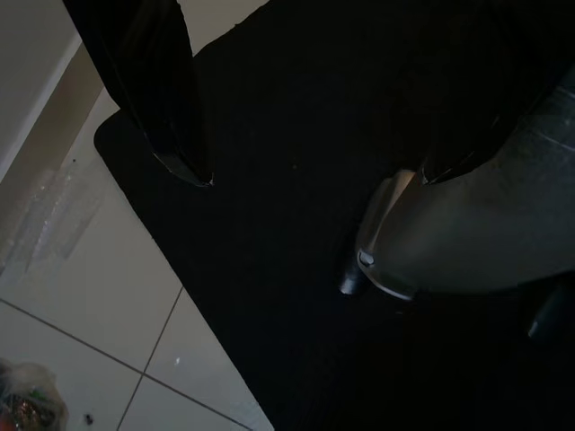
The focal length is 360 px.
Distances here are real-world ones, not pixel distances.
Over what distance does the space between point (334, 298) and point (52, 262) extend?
0.528 meters

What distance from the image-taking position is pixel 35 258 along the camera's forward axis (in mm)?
672

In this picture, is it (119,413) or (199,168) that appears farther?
(119,413)

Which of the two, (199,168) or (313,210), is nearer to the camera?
(199,168)

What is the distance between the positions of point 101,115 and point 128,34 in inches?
30.59

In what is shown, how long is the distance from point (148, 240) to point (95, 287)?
0.428ft

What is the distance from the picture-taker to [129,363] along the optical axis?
0.624 metres

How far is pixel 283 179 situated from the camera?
0.638 metres

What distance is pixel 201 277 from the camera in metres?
0.630

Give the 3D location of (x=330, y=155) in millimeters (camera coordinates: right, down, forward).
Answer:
(76, -118, 636)

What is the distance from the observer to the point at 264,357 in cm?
58.8

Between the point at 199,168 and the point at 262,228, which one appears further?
the point at 262,228

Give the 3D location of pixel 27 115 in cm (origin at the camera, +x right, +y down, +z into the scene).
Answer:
(-46.0, -19.0, 62.7)

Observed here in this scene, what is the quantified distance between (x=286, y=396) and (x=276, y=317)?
4.95 inches

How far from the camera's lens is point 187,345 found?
615 mm

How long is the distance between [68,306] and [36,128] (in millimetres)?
331

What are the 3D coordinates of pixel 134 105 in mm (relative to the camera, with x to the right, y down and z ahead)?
(-31, -24, 72)

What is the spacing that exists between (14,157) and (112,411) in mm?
477

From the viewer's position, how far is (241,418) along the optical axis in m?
0.584

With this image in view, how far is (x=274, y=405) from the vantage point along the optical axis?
0.583 meters

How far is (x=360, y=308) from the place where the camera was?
580 millimetres
